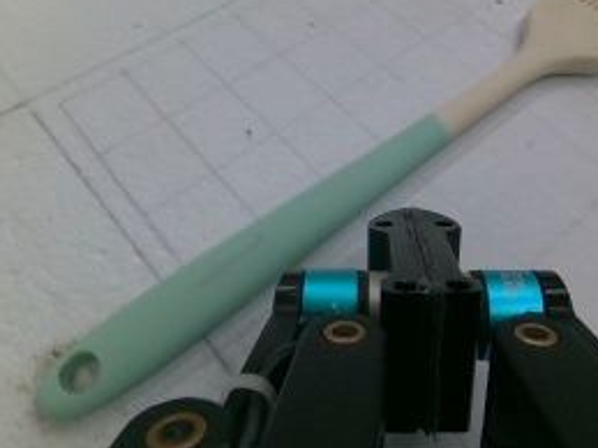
(1) Is the point at (8, 430) nearer the camera than the point at (384, 132), or is it the reverse?
Solution: The point at (8, 430).
(2) Looking at this photo, is the point at (499, 232) or the point at (68, 24) farther from where the picture was taken?
Solution: The point at (68, 24).
(3) From this vantage point, how far off is the pastry brush near (333, 199)?
Solution: 4.8 inches.
(4) Compare the point at (460, 280) with the point at (375, 132): which one is closer to the camera?
Solution: The point at (460, 280).
(5) From this vantage point, how far off is the point at (275, 206)?
Solution: 5.0 inches.
